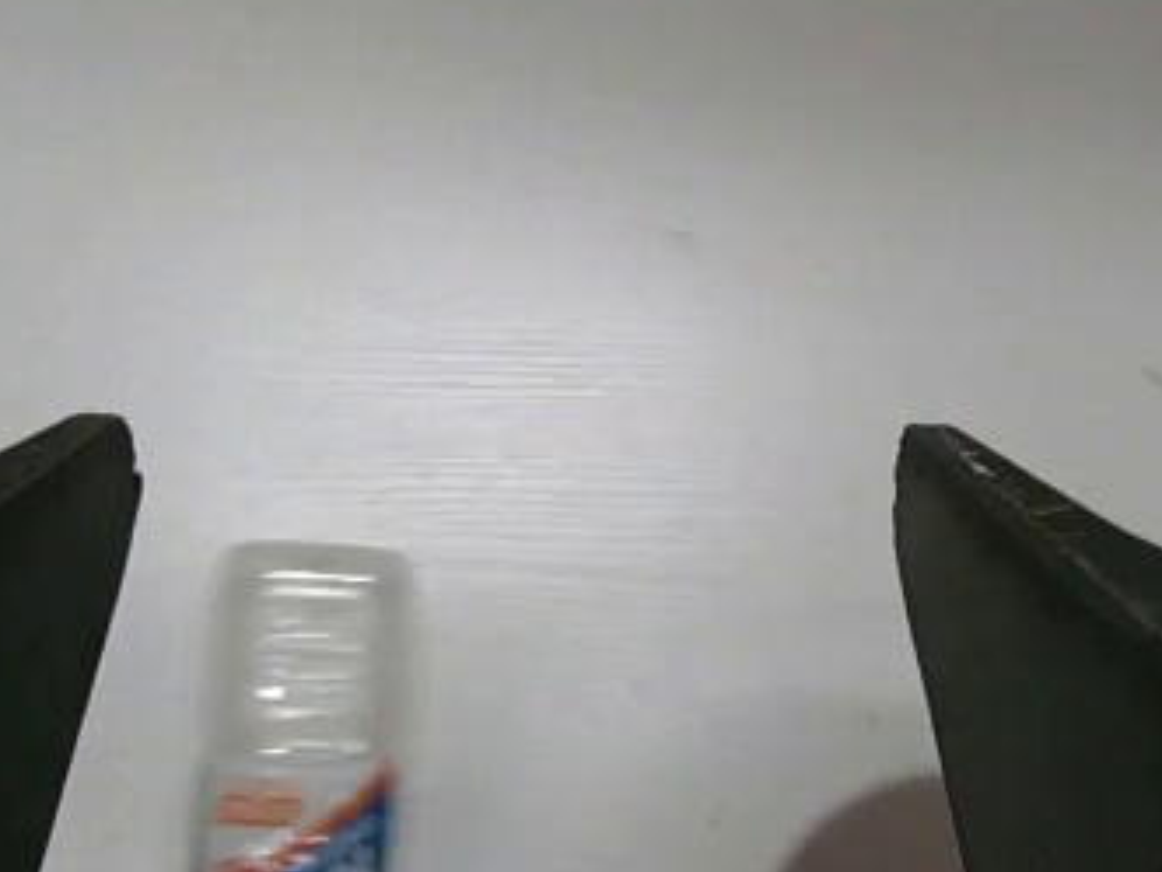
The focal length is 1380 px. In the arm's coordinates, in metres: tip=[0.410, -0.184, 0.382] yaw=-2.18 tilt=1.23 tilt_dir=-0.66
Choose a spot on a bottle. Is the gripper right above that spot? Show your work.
Bottle: at (313, 618)
Where the gripper would land: (415, 690)
Offset right in the picture ~ -0.037 m
Offset up in the picture ~ 0.023 m
Picture right, in the arm's axes = (cos(yaw), sin(yaw)) = (cos(-2.18), sin(-2.18)) = (-0.572, -0.820)
Picture up, in the arm's axes = (-sin(yaw), cos(yaw)) = (0.820, -0.572)
Move = offset right * picture right + offset up * picture up = -0.037 * (-0.572, -0.820) + 0.023 * (0.820, -0.572) = (0.040, 0.017) m
New position = tip + move = (0.410, -0.184) + (0.040, 0.017) = (0.450, -0.167) m
Length of the move = sqrt(0.040**2 + 0.017**2) = 0.043 m
Lined up (within 0.02 m)? 0.043 >= 0.02, so no
